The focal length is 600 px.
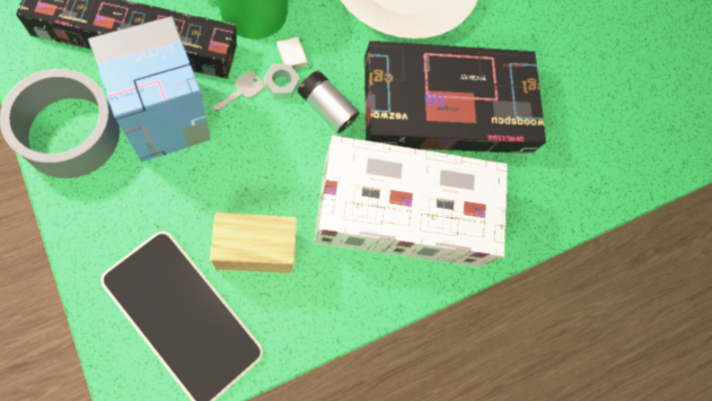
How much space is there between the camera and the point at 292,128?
2.029 feet

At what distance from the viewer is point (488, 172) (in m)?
0.566

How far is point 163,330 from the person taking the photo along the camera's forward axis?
54.1 centimetres

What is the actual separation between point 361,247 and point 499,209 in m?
0.136

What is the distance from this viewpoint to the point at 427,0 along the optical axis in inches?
26.78

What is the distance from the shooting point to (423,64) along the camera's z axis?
620 millimetres

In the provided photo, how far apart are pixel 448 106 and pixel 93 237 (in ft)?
1.209

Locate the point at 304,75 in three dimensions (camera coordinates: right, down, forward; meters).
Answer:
(-0.056, -0.135, 0.637)

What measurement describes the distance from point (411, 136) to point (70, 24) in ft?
1.144

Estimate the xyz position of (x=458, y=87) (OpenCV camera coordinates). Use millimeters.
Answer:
(107, -118, 619)

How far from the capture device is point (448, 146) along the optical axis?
0.624 meters

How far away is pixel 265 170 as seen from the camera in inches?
23.72

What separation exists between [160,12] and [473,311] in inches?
35.35

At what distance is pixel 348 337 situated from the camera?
22.49 inches

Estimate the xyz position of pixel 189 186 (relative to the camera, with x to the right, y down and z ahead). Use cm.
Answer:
(-16.4, -1.3, 58.6)

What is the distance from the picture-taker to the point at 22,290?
1.134 meters
